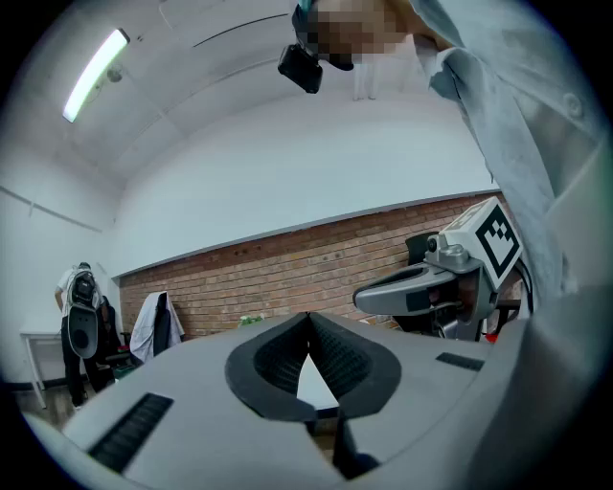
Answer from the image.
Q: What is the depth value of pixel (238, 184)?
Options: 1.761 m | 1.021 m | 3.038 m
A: 1.021 m
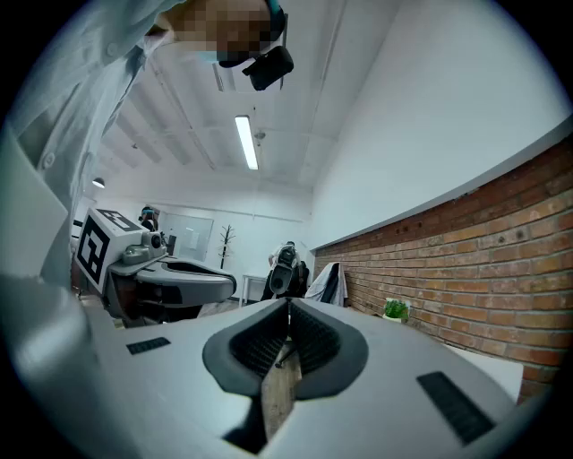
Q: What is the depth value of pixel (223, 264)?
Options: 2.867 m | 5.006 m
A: 2.867 m
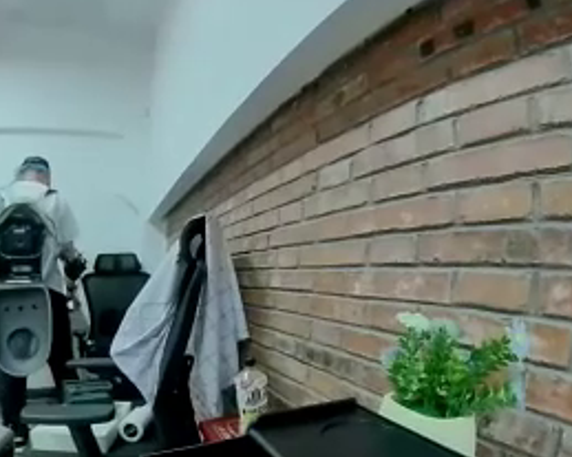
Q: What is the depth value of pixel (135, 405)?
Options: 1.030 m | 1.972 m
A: 1.030 m
